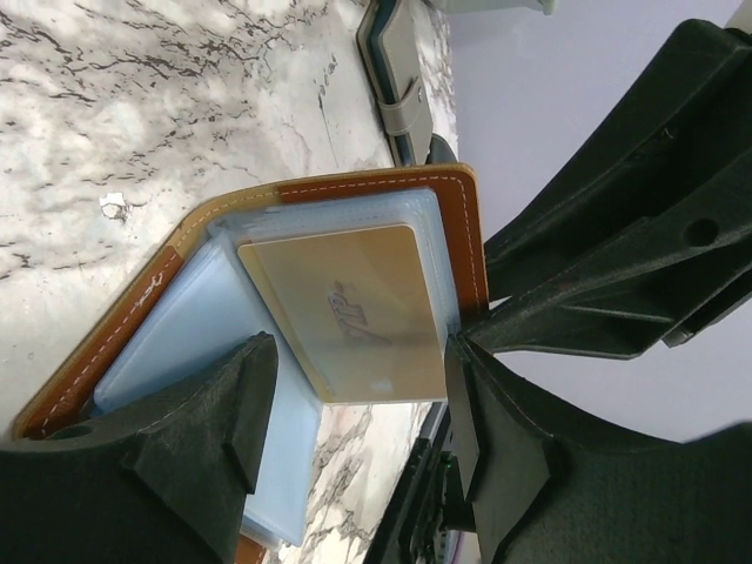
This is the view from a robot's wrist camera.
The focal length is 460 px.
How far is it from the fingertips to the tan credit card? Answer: 1.7 cm.
